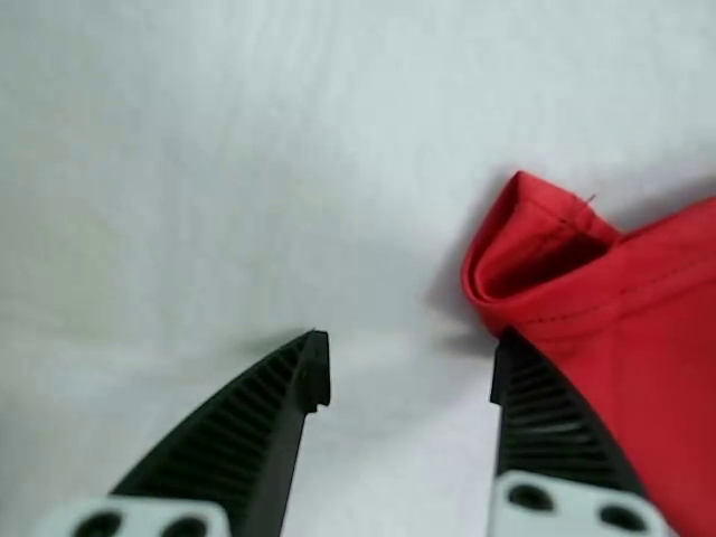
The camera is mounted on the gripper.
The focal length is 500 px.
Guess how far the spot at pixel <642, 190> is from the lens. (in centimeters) 12.4 centimeters.
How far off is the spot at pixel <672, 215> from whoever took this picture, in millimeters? The depth is 125 millimeters.
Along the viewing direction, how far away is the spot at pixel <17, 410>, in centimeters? It's roughly 12.6 centimeters from the lens.
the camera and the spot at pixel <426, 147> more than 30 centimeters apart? no
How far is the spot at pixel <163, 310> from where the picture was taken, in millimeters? Approximately 124 millimeters.
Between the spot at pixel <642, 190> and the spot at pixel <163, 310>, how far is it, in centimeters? Best guess: 12.1 centimeters.
